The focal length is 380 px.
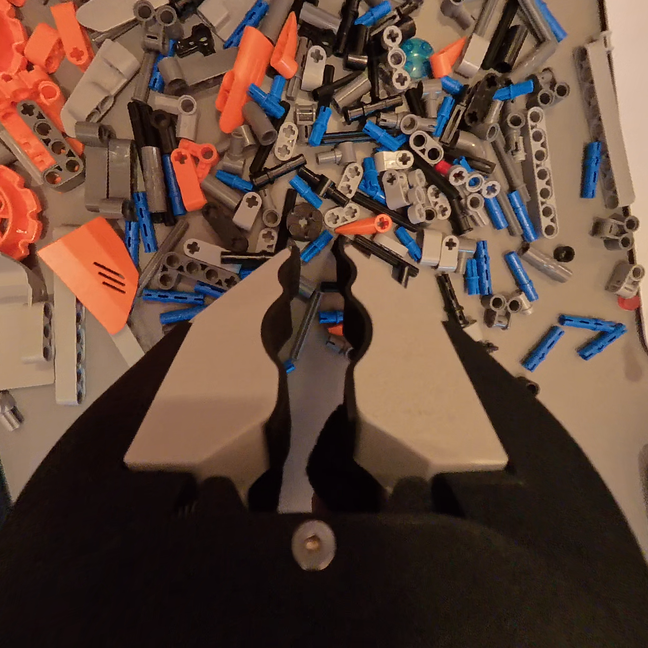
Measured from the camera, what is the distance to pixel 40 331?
140 millimetres

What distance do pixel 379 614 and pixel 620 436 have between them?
0.199m

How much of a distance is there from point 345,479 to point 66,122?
184 mm

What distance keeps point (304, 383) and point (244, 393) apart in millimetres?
93

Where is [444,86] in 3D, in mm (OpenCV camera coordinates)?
(49, -100, 147)

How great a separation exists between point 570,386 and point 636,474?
0.058 m

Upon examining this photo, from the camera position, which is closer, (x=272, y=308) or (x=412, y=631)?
(x=412, y=631)

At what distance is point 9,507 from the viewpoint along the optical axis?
0.535ft

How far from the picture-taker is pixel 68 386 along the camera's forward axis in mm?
151

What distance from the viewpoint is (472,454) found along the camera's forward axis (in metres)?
0.068

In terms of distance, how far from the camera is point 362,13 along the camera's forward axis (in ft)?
0.462

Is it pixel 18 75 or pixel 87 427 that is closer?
pixel 87 427

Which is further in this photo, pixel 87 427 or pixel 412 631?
pixel 87 427

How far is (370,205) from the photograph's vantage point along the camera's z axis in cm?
15.2

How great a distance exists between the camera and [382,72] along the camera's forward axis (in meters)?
0.143

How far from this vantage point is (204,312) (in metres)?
0.097

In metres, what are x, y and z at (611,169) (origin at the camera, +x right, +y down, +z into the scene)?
(0.124, -0.068, 0.158)

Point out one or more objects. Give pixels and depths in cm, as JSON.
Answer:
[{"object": "blue pin", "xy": [316, 244], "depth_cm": 15.4}]
